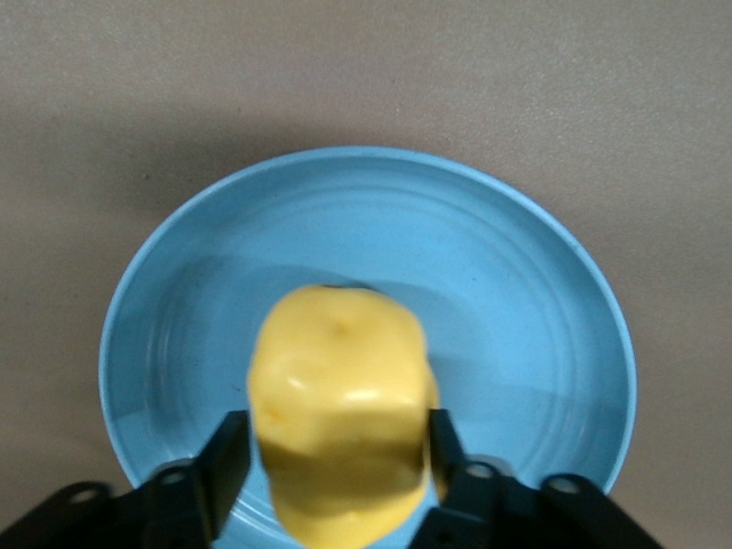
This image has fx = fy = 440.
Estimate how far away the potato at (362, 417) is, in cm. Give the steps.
Real size: about 5.8 cm
Edges: (252, 417), (428, 417)
Apparent size = 428 - 252 = 176 px
Depth = focal length * real size / apparent size = 440 * 5.8 / 176 = 14.5 cm
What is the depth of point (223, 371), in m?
0.181
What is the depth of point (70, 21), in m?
0.155
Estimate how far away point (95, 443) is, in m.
0.204
